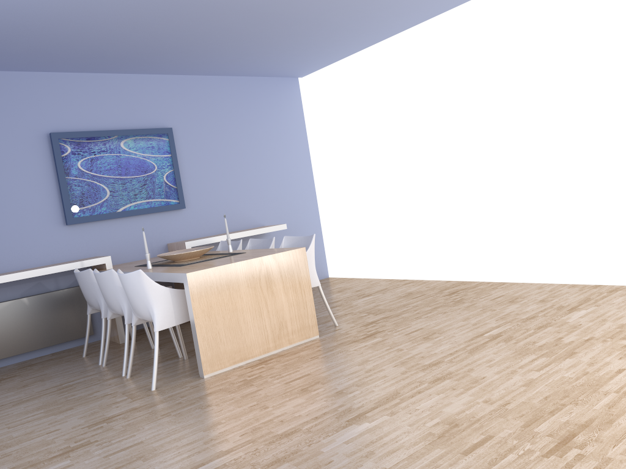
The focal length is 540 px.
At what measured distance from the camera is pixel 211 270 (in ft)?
12.1

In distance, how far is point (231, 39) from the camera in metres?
5.16

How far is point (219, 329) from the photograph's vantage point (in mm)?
3710

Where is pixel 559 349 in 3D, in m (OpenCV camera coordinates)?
(1.43, 0.66, 3.13)

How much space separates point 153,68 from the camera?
570 centimetres

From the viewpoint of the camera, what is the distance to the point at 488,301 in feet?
14.9

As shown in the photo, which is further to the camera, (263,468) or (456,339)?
(456,339)

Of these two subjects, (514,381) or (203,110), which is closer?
(514,381)

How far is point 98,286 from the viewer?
450 centimetres

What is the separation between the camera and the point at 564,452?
2.01 metres

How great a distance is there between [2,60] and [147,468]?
4004 millimetres

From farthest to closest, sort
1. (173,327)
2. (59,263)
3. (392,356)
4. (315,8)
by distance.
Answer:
(173,327), (59,263), (315,8), (392,356)

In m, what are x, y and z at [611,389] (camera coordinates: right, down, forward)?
(1.37, 0.71, 2.49)

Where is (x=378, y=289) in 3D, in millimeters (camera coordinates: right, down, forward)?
(705, 599, 5873)

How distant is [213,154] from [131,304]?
9.73 feet

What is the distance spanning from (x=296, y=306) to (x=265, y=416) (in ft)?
4.49

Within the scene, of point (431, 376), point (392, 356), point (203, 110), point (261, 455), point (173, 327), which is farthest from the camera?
point (203, 110)

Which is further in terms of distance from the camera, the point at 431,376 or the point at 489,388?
the point at 431,376

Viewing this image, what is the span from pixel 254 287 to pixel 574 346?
2095mm

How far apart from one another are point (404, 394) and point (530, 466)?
2.99ft

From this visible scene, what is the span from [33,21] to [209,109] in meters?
2.48

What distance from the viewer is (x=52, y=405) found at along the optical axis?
11.6ft

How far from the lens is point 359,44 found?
602 cm
